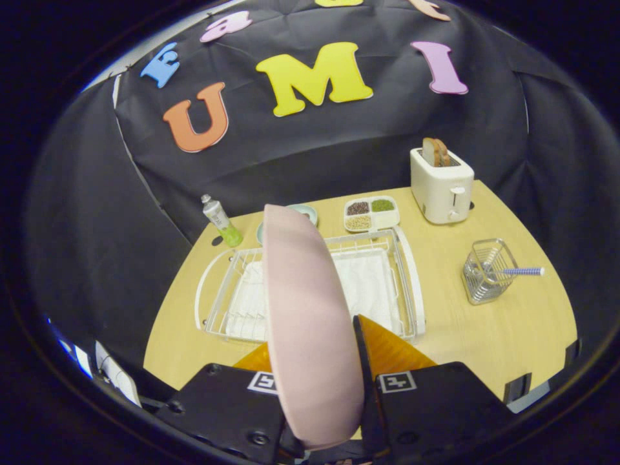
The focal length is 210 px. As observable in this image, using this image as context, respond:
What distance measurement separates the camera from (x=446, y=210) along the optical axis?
43.2cm

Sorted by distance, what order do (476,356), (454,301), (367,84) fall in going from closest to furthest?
(476,356) < (454,301) < (367,84)

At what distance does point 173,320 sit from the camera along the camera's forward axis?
49.1 centimetres

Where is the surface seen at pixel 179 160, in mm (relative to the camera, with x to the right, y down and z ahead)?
(-588, -361, 725)

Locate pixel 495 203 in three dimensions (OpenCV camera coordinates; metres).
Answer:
(0.587, -0.117, 0.460)

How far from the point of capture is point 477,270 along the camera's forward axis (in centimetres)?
26.1

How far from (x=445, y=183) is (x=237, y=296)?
59.4 cm

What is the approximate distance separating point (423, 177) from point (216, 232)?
81.2cm

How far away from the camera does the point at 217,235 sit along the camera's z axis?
81.7 centimetres

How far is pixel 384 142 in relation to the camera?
2.043 feet

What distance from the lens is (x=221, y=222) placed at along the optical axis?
61.3 cm

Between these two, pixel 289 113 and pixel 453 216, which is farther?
pixel 289 113

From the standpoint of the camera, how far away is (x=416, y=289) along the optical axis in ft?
0.85

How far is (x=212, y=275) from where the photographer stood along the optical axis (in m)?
0.60

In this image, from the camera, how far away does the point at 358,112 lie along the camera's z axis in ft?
1.84

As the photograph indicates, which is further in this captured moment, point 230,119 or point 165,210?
point 165,210

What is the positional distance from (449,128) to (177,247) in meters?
1.36

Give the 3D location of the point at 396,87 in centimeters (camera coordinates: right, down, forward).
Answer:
(25.6, -55.3, 46.9)

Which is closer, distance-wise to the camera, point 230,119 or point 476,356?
point 476,356

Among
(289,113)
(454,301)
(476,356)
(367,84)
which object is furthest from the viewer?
(289,113)

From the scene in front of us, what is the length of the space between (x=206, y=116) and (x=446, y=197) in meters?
0.86

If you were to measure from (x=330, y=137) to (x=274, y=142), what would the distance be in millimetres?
201

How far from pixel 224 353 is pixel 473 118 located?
112.5 centimetres
